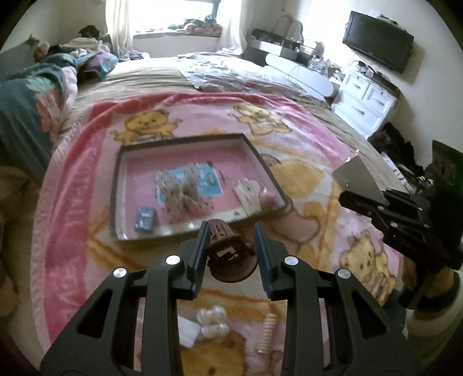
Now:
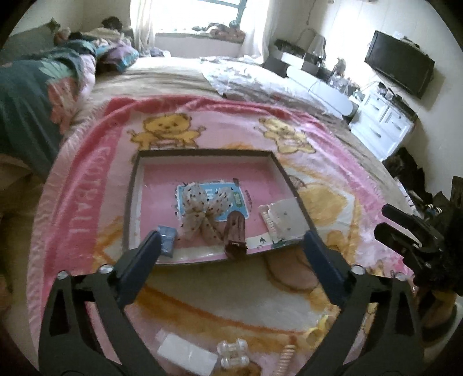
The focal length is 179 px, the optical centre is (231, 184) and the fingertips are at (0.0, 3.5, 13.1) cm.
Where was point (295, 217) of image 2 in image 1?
[267, 191]
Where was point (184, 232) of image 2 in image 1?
[163, 211]
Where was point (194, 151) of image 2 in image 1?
[170, 141]
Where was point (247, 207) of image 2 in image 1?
[221, 185]
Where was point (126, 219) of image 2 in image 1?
[112, 207]
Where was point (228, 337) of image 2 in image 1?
[207, 305]
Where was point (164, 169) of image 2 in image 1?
[144, 160]
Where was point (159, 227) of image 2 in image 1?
[141, 208]
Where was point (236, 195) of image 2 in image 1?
[210, 176]
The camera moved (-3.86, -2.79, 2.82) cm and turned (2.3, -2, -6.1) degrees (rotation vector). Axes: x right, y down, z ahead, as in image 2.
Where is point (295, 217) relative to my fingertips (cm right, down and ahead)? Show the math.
Same point in image 1: (267, 191)
Lens distortion: too large to triangulate
Estimated depth ≈ 27.5 cm
Right of the camera ≈ 10.5 cm
Down from the camera ≈ 5.3 cm
Offset = (right, down, depth) − fingertips = (10.5, 5.3, 27.5) − (0.0, 3.5, 13.1) = (10.5, 1.8, 14.4) cm
Between the fingers? no
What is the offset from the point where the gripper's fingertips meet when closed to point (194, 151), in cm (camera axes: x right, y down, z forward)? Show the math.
Same point in image 1: (170, 141)
Lens distortion: too large to triangulate
Estimated depth ≈ 36.1 cm
Right of the camera ≈ -7.6 cm
Down from the camera ≈ -6.8 cm
Offset = (right, down, depth) − fingertips = (-7.6, -6.8, 36.1) − (0.0, 3.5, 13.1) = (-7.6, -10.3, 23.0) cm
Between the fingers? no
